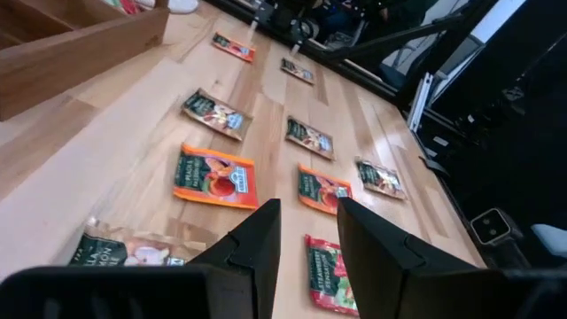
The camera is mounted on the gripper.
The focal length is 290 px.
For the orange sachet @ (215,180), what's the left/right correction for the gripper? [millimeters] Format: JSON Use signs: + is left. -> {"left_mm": 73}
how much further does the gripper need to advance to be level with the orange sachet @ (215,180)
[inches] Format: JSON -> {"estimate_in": 5.5}
